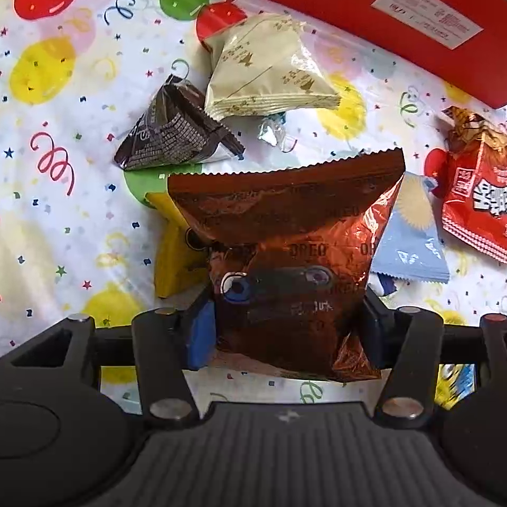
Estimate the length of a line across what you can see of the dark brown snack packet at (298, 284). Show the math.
Physical span ≈ 7.3 cm
Opposite edges: (285, 170), (309, 376)
Span in the image = √((309 − 285)² + (376 − 170)²) = 207 px
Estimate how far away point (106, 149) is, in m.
0.195
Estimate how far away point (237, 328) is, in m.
0.128
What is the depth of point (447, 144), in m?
0.301
